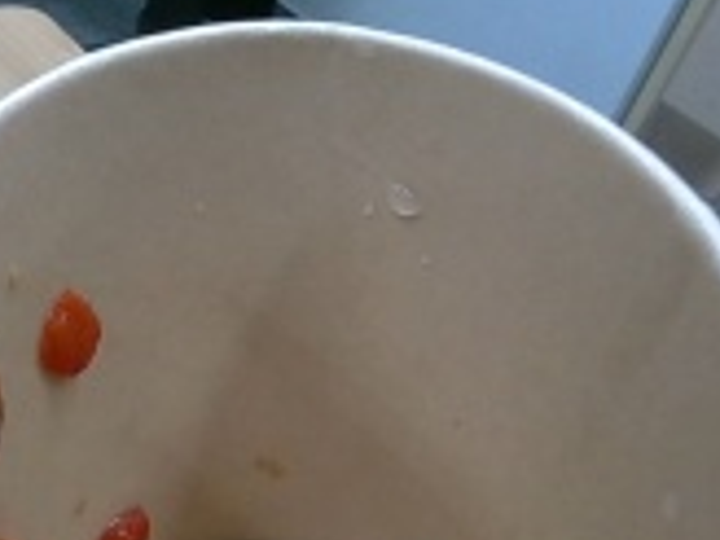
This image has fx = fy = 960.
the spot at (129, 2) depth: 1958 mm
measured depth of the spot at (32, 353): 106 mm
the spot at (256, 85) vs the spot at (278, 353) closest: The spot at (256, 85)
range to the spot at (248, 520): 171 mm
